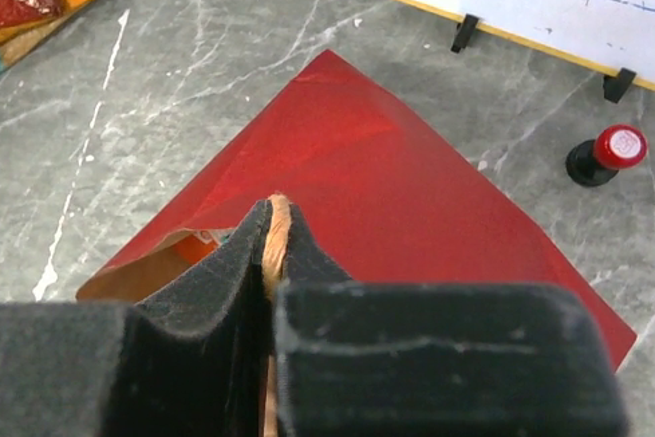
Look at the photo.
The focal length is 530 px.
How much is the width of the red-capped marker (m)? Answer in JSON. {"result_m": 0.033}
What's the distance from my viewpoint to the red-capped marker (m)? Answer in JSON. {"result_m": 0.458}
